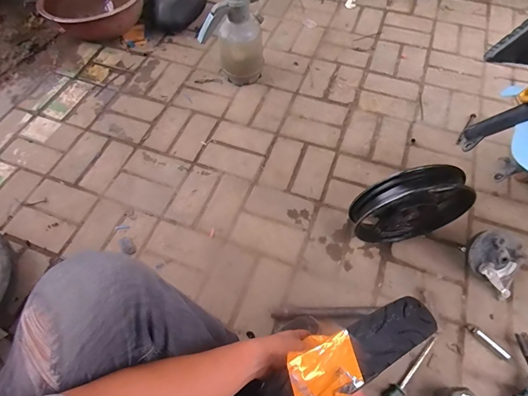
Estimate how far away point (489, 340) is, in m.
0.736
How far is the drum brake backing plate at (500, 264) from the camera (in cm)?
78.7
